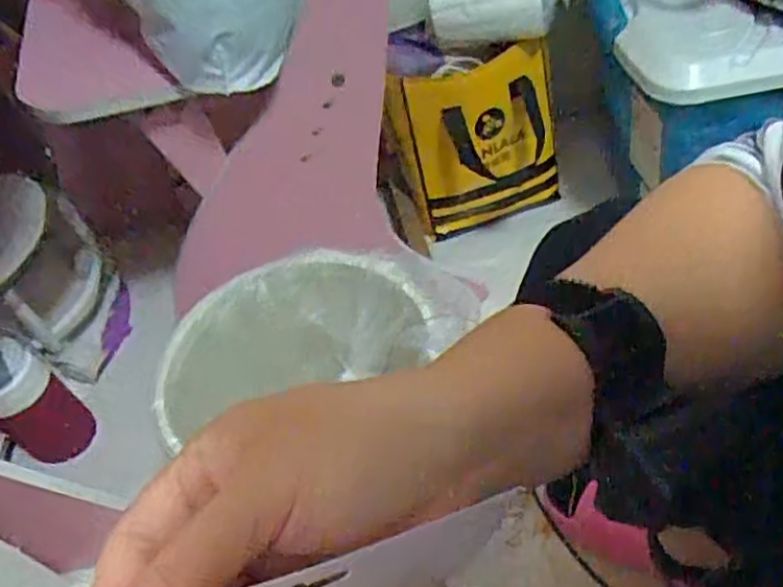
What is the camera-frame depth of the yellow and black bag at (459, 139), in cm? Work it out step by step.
Edges: (384, 152), (553, 114)
Actual span across the view ≈ 23.7 cm
Span in pixels = √((553 - 384)² + (152 - 114)²) = 173 px
Focal length ≈ 710 px
Distance = focal length · actual span / span in pixels = 710 · 23.7 / 173 = 97.3 cm
